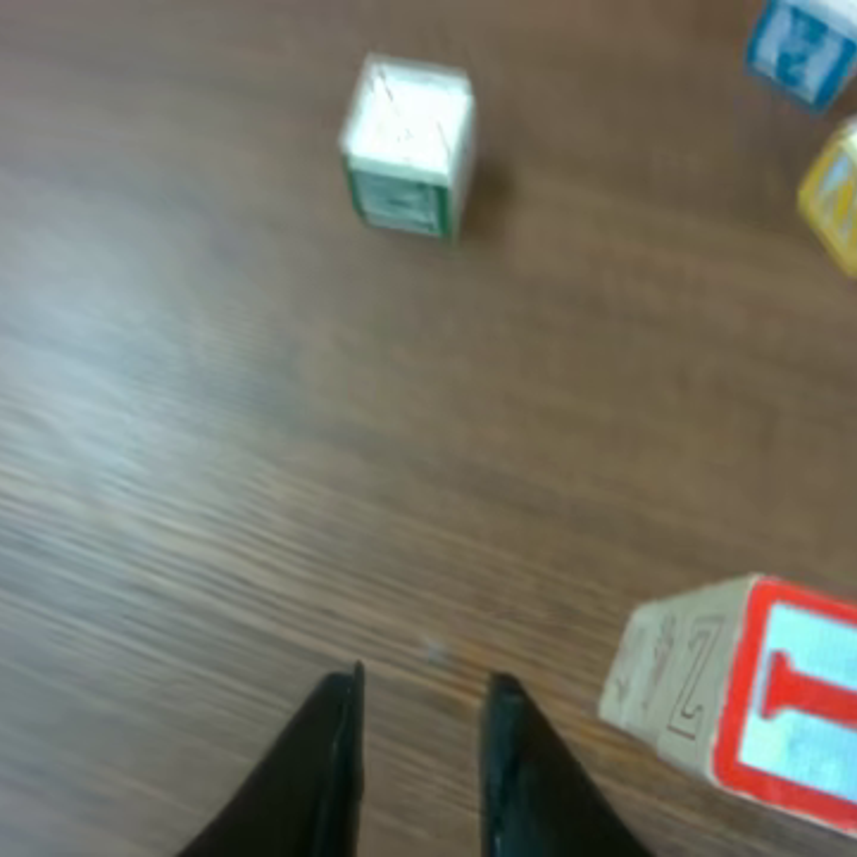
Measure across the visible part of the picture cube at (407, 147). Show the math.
Real size ≈ 4.4 cm
Endpoints: (394, 226), (421, 64)
Size in the image = √((421 - 394)² + (226 - 64)²) = 164 px
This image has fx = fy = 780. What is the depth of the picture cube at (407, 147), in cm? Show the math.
Distance = focal length · real size / size in the image = 780 · 4.4 / 164 = 20.9 cm
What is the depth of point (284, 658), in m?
0.20
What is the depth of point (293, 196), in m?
0.24
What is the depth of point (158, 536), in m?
0.21
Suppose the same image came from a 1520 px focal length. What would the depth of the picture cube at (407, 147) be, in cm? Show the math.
Distance = focal length · real size / size in the image = 1520 · 4.4 / 164 = 40.8 cm
